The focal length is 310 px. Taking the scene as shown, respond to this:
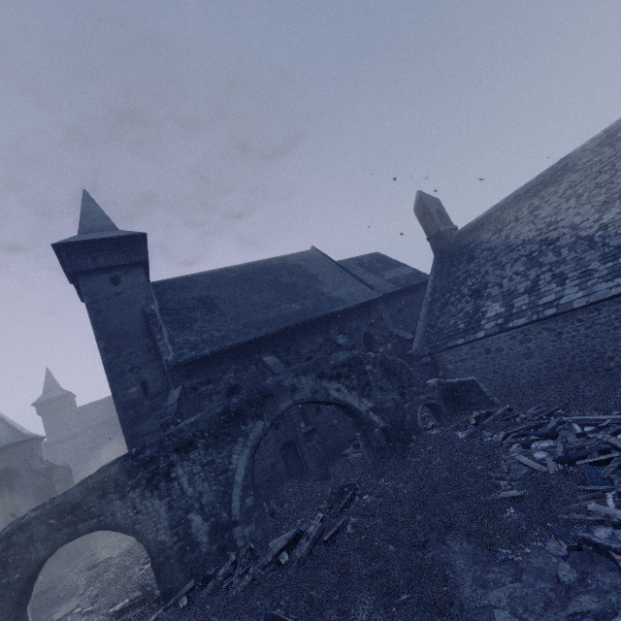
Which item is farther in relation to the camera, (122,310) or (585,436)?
(122,310)

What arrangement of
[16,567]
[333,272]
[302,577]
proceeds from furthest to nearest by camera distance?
[333,272]
[16,567]
[302,577]

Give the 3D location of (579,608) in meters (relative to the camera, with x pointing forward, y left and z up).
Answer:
(4.28, -3.71, -4.11)

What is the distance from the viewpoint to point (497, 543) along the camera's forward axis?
5.77 meters

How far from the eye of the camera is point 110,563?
14.0m

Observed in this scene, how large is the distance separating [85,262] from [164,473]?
12505 mm

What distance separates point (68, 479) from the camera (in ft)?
68.5

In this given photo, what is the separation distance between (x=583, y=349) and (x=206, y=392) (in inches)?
600

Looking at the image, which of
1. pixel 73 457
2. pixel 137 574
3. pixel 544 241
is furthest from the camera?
pixel 73 457

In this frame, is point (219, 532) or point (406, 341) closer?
point (219, 532)

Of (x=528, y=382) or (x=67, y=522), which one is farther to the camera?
(x=528, y=382)

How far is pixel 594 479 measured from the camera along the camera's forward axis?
6414mm

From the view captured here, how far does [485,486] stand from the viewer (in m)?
7.64

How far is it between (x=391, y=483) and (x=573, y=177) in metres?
15.7

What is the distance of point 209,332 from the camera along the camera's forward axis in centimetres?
1581

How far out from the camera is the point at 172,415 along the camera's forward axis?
40.8 ft

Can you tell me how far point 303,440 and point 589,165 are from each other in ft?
58.3

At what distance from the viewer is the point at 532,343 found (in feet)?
42.1

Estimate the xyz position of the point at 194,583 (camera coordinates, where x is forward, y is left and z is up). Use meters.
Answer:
(8.38, 3.13, -7.37)

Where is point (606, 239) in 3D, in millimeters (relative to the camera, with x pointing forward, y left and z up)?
(11344, -10830, 2606)

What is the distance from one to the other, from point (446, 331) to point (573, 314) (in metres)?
5.91

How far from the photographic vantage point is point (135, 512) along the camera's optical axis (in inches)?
342

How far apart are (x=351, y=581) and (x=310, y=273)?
17666 millimetres
